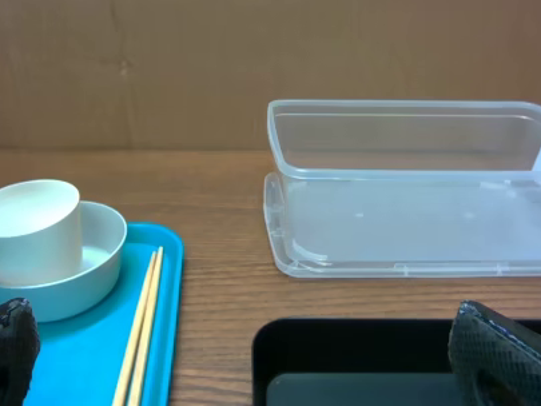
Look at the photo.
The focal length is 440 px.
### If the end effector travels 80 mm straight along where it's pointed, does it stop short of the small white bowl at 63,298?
yes

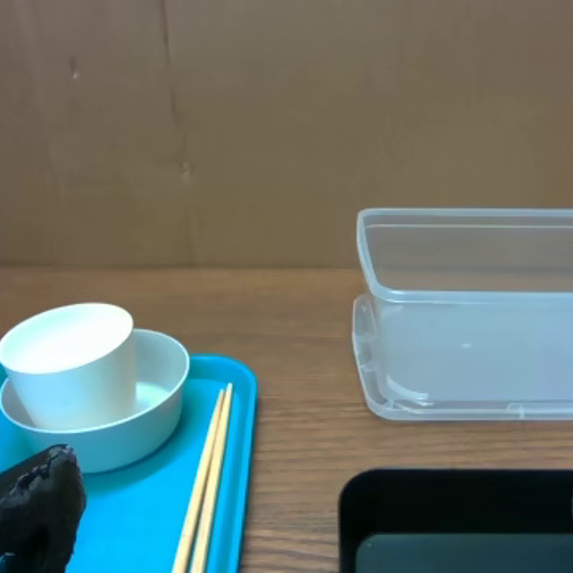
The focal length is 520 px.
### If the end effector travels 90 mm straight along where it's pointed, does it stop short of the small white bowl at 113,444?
yes

